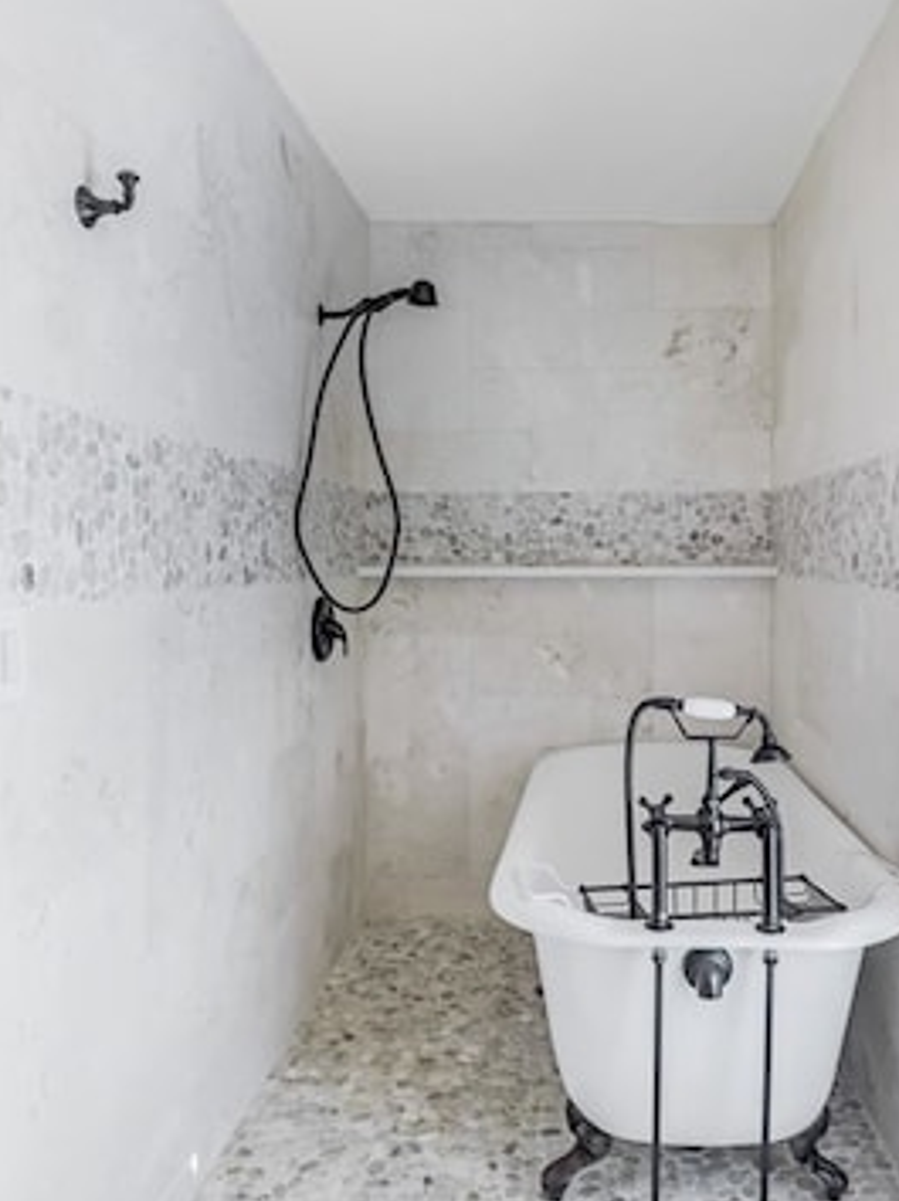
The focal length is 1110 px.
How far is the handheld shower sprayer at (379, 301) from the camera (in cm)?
317.0
